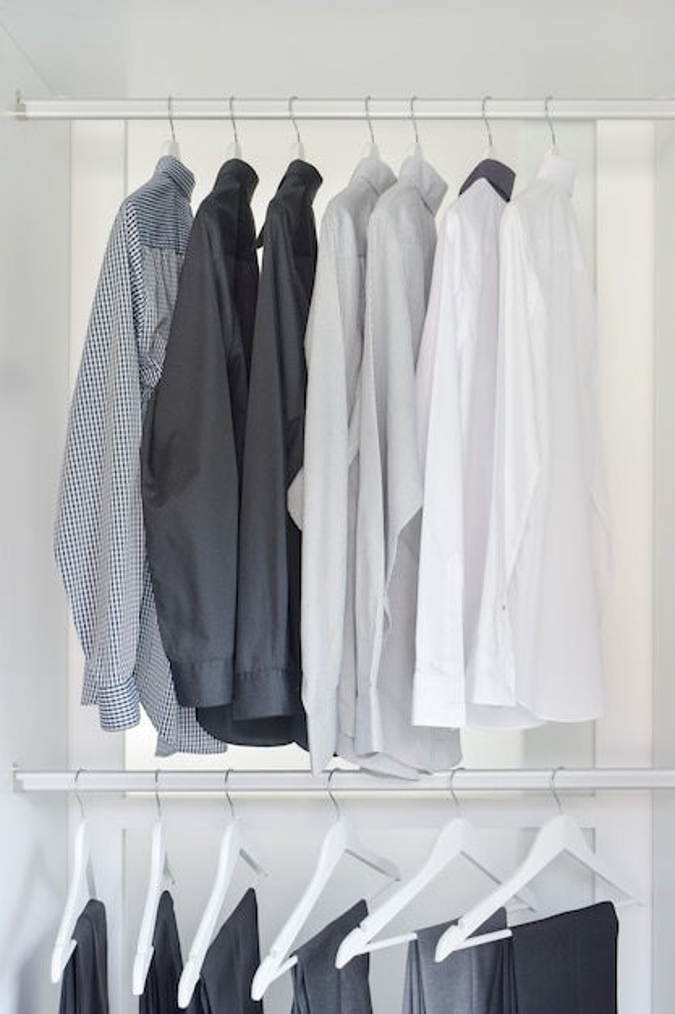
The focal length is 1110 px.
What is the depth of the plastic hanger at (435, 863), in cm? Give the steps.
Opposite edges: (457, 773), (336, 964)
Real size ≈ 33.8 cm
Size in the image = √((457 − 336)² + (964 − 773)²) = 226 px
Distance from the camera = focal length × real size / size in the image = 1110 × 33.8 / 226 = 166.0 cm
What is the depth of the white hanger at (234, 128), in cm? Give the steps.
Opposite edges: (232, 96), (236, 159)
Real size ≈ 9.8 cm
Size in the image = √((236 − 232)² + (159 − 96)²) = 63 px
Distance from the camera = focal length × real size / size in the image = 1110 × 9.8 / 63 = 172.7 cm
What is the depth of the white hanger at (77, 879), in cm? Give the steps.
Opposite edges: (82, 773), (56, 984)
Real size ≈ 32.7 cm
Size in the image = √((82 − 56)² + (984 − 773)²) = 213 px
Distance from the camera = focal length × real size / size in the image = 1110 × 32.7 / 213 = 170.4 cm
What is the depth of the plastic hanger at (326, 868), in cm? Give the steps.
Opposite edges: (335, 773), (253, 1000)
Real size ≈ 36.2 cm
Size in the image = √((335 − 253)² + (1000 − 773)²) = 241 px
Distance from the camera = focal length × real size / size in the image = 1110 × 36.2 / 241 = 166.7 cm
